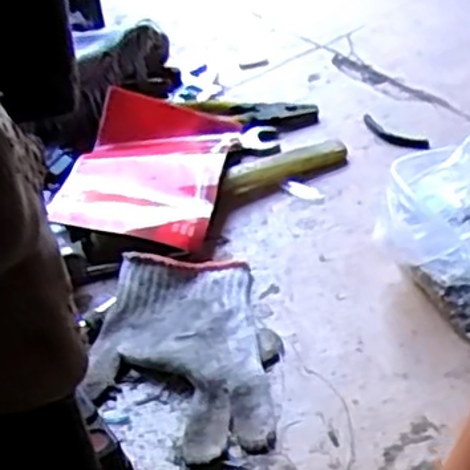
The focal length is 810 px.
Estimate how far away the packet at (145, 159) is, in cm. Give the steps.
Opposite edges: (55, 192), (207, 235)
Actual size: about 14.9 cm
Apparent size = sqrt((207 - 55)^2 + (235 - 192)^2) = 158 px
Distance = focal length * actual size / apparent size = 810 * 14.9 / 158 = 76.4 cm
